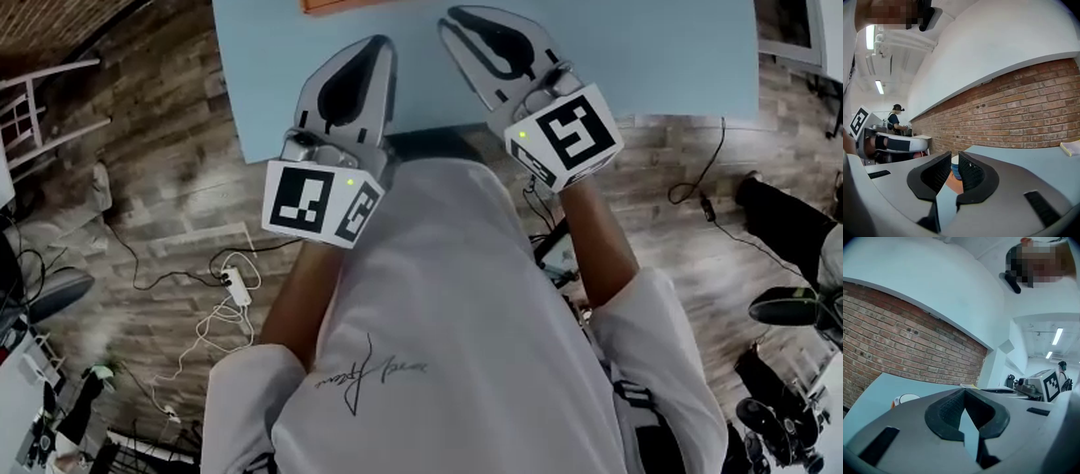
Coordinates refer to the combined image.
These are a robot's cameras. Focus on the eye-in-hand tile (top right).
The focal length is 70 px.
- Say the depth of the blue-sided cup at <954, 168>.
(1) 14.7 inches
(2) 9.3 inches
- (2) 9.3 inches
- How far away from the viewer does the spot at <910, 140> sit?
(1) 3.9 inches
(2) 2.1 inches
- (1) 3.9 inches
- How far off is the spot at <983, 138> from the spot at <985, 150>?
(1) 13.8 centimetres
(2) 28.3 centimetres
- (1) 13.8 centimetres
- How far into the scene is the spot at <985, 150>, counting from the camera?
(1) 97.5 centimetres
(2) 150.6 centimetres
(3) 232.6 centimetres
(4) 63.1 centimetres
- (4) 63.1 centimetres
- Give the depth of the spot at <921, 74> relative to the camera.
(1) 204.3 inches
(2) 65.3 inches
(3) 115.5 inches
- (2) 65.3 inches
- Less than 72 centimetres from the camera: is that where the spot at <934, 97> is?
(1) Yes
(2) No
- (2) No
